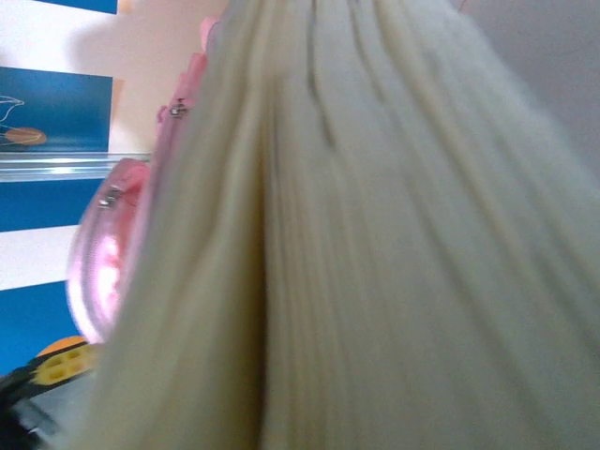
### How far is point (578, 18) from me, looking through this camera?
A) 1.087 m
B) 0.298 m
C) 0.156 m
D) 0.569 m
C) 0.156 m

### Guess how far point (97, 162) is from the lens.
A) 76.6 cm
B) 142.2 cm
A) 76.6 cm

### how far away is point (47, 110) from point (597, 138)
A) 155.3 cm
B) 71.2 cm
B) 71.2 cm

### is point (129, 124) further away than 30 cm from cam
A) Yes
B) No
A) Yes

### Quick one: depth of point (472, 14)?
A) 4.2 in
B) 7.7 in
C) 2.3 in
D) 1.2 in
B) 7.7 in

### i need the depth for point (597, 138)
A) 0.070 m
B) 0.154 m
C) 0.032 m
B) 0.154 m

